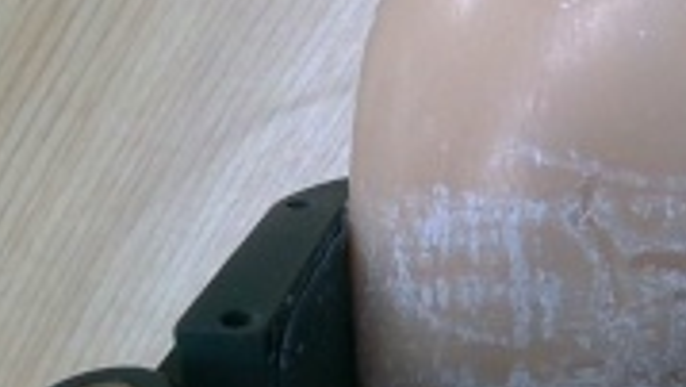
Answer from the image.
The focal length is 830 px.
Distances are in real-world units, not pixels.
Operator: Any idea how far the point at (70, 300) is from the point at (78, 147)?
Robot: 2.9 cm
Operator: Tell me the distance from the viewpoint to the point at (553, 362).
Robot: 6.7 cm
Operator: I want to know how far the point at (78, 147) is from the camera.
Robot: 16.5 cm
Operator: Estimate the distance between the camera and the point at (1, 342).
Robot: 17.4 cm
